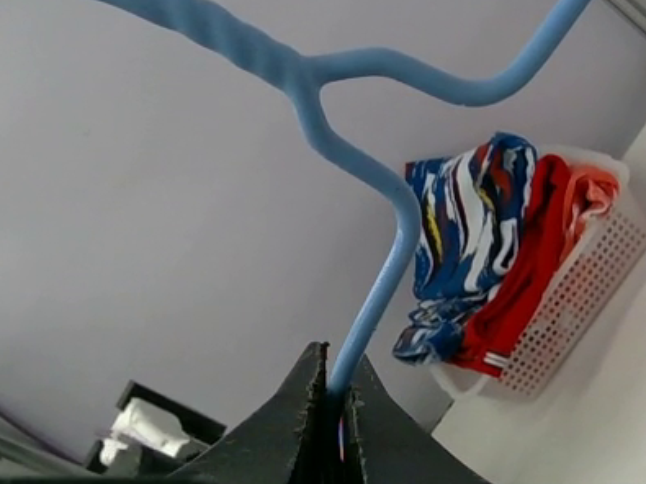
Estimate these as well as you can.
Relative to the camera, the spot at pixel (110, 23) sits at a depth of 82.6 centimetres.
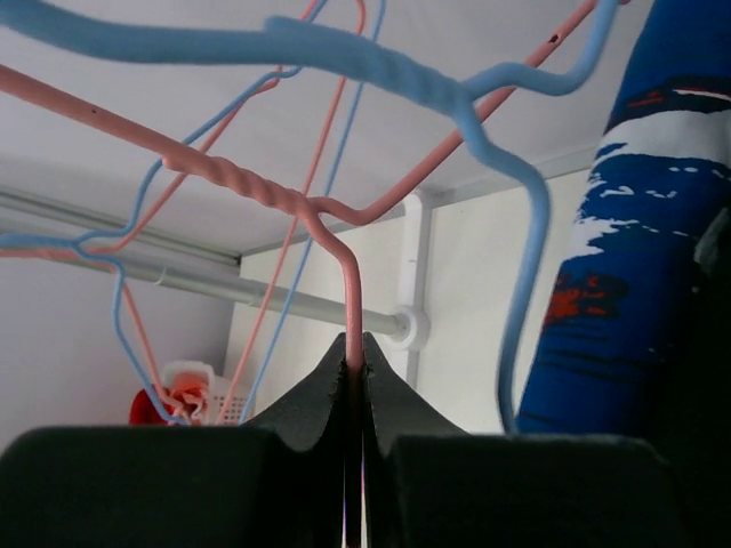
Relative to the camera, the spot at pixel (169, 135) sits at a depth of 53.0 centimetres.
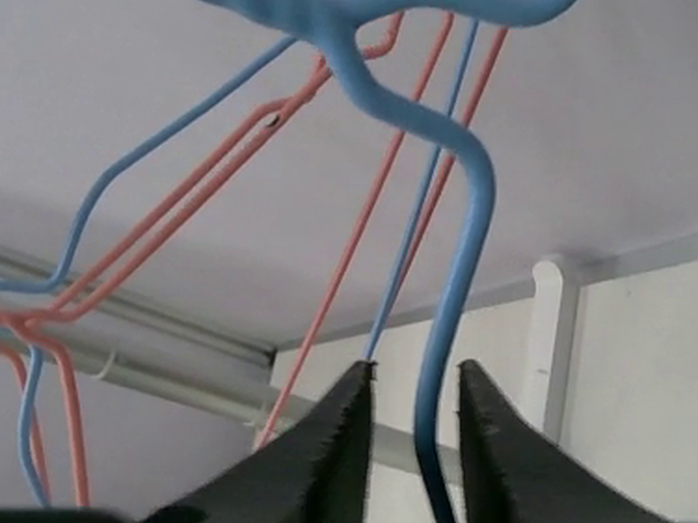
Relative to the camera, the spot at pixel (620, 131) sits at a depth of 42.6 centimetres.
